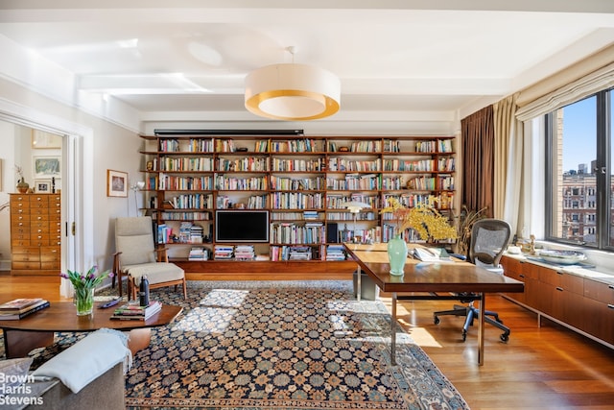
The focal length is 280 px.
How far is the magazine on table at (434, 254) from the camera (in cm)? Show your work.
Opposite edges: (413, 256), (450, 256)
True size ≈ 35.2 cm
Size in the image = 450 − 413 = 37 px
Depth = focal length × true size ÷ size in the image = 280 × 35.2 ÷ 37 = 266.4 cm
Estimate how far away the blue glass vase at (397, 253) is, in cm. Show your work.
Opposite edges: (397, 235), (397, 276)
True size ≈ 29.5 cm
Size in the image = 276 − 235 = 41 px
Depth = focal length × true size ÷ size in the image = 280 × 29.5 ÷ 41 = 201.5 cm
